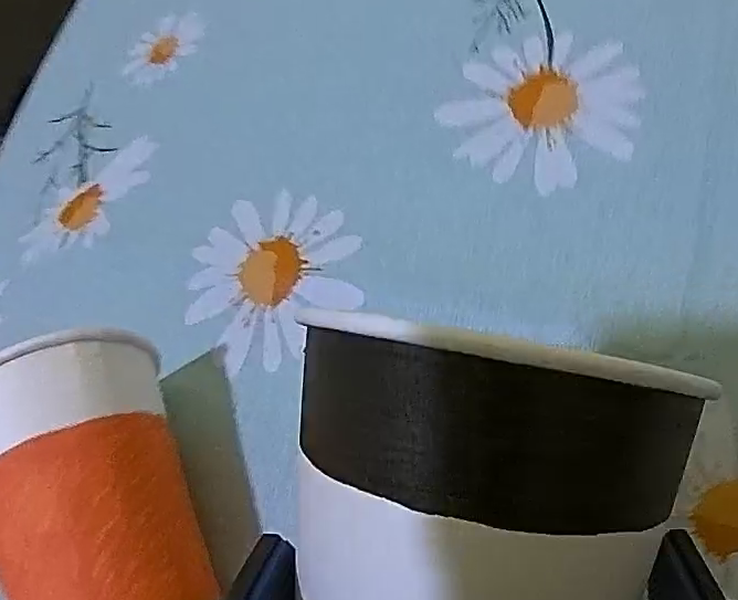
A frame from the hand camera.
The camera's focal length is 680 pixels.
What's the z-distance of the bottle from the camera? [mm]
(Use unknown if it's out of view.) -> unknown
Range to the upright orange-and-white paper cup? [mm]
(Use unknown if it's out of view.) -> 146mm from the camera.
